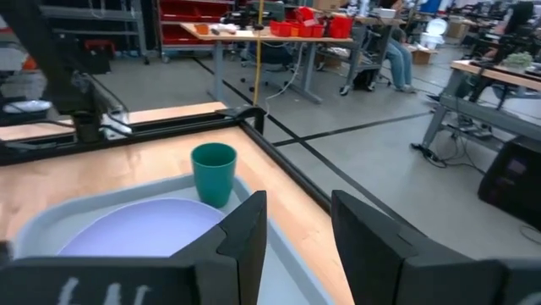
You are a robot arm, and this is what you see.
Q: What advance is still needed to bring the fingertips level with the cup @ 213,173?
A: 12.6 inches
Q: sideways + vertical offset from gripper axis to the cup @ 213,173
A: left by 4.3 inches; down by 5.3 inches
